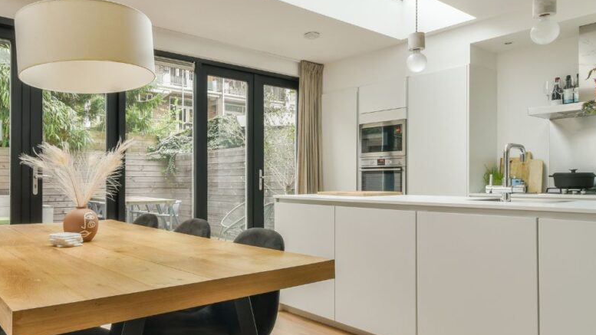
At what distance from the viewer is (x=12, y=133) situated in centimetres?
334

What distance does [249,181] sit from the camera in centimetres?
518

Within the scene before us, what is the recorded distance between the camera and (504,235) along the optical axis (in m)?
2.33

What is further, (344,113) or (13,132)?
(344,113)

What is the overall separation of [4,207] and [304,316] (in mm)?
2413

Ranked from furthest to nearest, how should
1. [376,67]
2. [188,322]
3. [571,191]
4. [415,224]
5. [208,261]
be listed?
1. [376,67]
2. [571,191]
3. [415,224]
4. [188,322]
5. [208,261]

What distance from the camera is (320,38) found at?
15.7ft

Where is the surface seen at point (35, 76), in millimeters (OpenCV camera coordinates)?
(-1118, -391, 1884)

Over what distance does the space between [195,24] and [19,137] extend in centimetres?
181

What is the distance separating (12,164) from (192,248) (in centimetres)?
247

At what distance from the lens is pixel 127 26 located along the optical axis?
162 centimetres

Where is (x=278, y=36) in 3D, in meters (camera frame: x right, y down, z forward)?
(-0.21, -1.27, 4.66)

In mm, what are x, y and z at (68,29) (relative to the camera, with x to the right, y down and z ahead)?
(-780, -470, 1526)

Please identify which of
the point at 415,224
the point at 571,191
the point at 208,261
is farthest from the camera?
the point at 571,191

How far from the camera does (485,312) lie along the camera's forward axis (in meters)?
2.37

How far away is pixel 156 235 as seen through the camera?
208 centimetres

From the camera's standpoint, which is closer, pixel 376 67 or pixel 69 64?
pixel 69 64

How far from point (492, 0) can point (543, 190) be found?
5.66 feet

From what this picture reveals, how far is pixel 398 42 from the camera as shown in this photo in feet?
16.6

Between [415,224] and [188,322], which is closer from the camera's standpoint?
[188,322]

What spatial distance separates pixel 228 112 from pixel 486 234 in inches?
129

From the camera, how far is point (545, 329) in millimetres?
2183

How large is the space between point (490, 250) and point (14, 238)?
2.22 m
